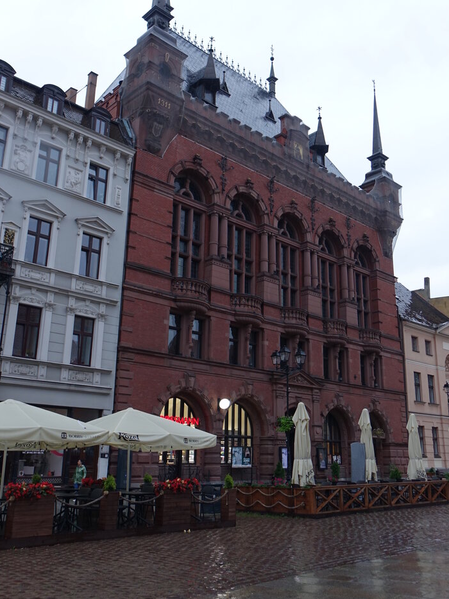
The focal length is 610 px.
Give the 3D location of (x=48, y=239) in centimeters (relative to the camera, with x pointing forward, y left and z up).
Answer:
(2485, 714, 244)

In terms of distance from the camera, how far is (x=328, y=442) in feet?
117

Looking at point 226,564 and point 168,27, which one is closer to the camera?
point 226,564

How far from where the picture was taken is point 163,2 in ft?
104

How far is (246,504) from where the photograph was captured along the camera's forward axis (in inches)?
873

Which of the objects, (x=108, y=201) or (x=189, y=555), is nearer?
(x=189, y=555)

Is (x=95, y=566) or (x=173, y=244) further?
(x=173, y=244)

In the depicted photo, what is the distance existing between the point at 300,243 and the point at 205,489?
19.7 metres

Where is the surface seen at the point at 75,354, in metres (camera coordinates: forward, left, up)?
(24.74, 5.99, -2.18)

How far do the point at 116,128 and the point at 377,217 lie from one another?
67.4 ft

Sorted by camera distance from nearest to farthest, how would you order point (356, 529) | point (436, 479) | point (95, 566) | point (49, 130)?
point (95, 566)
point (356, 529)
point (49, 130)
point (436, 479)

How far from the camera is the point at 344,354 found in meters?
37.2

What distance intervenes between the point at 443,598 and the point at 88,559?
22.8 feet

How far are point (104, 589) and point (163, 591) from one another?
2.98 ft

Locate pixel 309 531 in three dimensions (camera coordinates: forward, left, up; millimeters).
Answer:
(16842, -2343, -6356)

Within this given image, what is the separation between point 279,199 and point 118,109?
10.2m

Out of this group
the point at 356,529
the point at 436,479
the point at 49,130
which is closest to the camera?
the point at 356,529

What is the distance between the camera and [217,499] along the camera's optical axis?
1812 centimetres

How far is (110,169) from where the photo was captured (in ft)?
89.8

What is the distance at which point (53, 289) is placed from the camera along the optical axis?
2419 cm

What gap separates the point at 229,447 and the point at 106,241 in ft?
38.2

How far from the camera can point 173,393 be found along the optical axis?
27.3 m

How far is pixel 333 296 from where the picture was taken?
38.2 metres
